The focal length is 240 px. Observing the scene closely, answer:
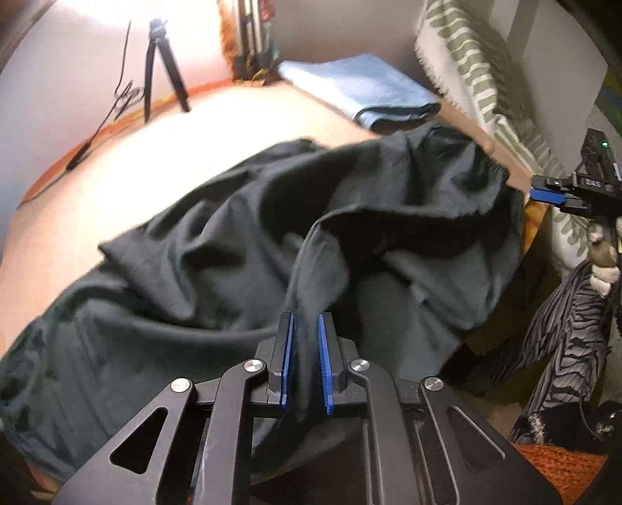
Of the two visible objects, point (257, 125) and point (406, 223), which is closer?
point (406, 223)

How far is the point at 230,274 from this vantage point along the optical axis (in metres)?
0.145

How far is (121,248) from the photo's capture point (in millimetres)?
131

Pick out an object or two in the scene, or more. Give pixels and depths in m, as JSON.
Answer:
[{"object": "tan-covered bed", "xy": [155, 163], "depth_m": 0.235}]

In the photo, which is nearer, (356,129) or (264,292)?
(264,292)

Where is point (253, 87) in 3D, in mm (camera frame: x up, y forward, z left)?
(314, 352, 101)

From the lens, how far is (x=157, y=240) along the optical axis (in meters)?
0.156

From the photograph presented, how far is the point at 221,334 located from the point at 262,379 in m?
0.063

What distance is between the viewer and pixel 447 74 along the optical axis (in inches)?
16.37

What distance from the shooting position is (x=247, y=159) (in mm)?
218

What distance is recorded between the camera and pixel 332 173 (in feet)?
0.563

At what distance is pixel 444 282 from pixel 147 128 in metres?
0.448

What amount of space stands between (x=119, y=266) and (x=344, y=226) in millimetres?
154

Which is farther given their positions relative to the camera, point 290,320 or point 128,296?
point 128,296

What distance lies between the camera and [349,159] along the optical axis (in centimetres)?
17.4

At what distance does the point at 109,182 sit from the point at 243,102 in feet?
0.779

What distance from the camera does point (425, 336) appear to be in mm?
132

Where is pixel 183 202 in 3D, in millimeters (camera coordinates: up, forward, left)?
(45, 177, 105)
